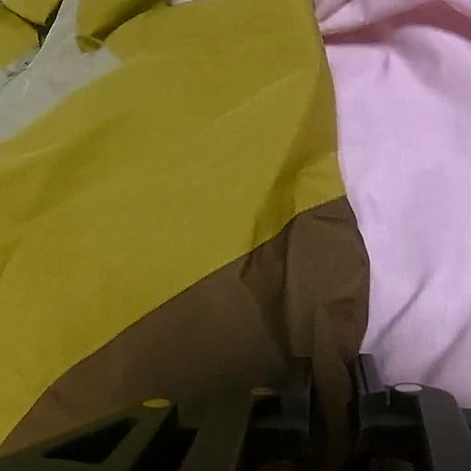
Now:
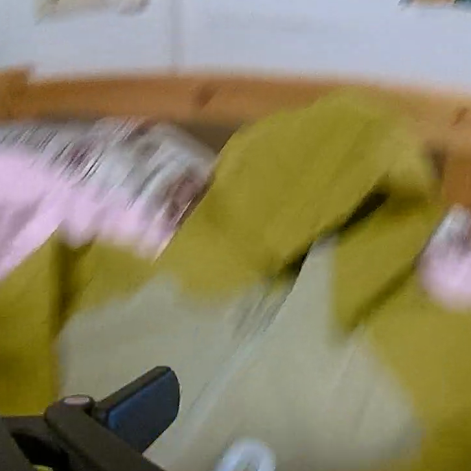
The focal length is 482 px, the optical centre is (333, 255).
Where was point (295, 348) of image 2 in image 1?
[50, 66]
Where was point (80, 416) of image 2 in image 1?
on the gripper
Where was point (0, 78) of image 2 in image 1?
out of view
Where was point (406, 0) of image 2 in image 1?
out of view
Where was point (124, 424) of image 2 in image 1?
on the gripper
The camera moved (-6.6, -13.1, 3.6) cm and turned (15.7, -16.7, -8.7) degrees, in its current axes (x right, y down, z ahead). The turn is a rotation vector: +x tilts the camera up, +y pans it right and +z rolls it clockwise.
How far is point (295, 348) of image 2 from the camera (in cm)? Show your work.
In image 1: (50, 66)
Lens distortion: too large to triangulate
Depth by eye ≈ 31.6 cm
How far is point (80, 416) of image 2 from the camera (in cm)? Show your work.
In image 1: it moves with the camera, so can't triangulate
Depth by eye ≈ 7.7 cm
